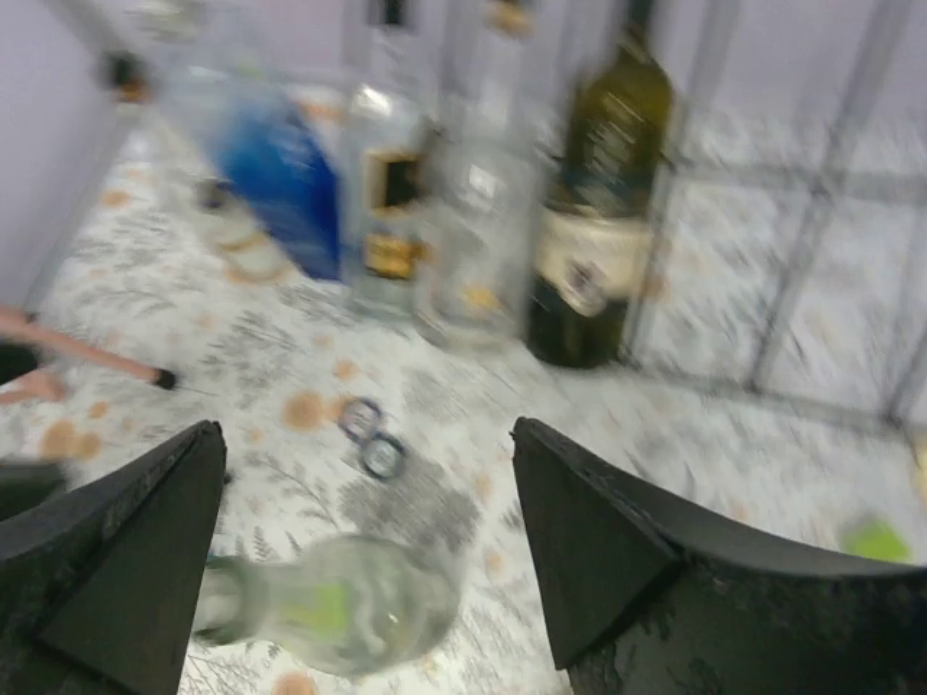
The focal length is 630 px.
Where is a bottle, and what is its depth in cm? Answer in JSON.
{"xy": [593, 254], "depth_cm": 42.4}
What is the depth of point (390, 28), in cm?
45.4
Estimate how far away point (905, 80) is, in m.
0.493
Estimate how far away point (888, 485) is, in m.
0.422
